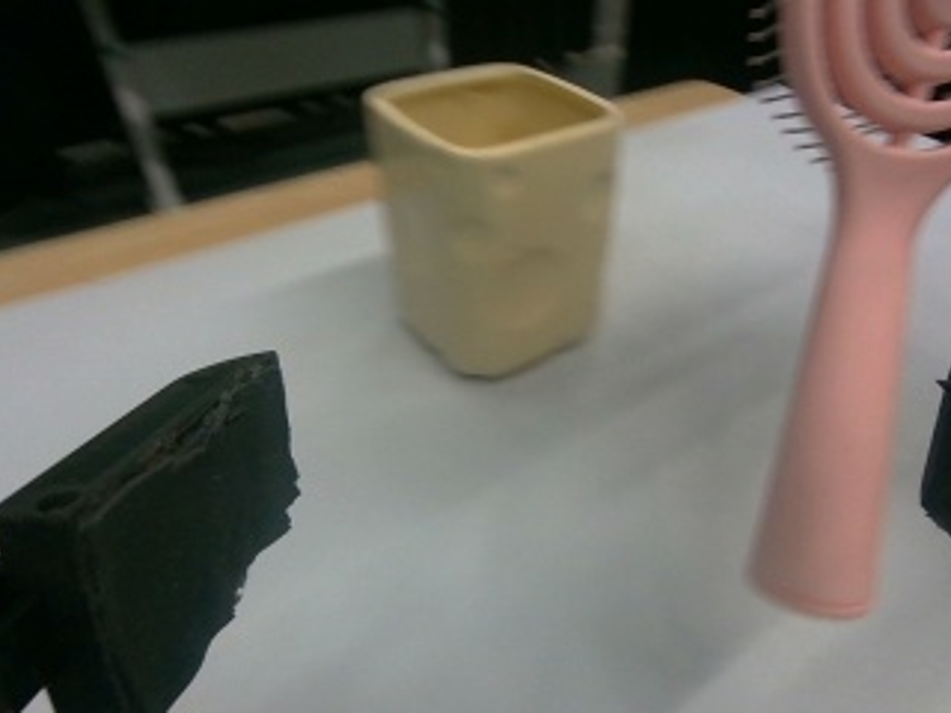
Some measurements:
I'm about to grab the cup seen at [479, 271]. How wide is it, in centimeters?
9.7 cm
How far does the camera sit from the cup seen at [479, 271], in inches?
9.9 in
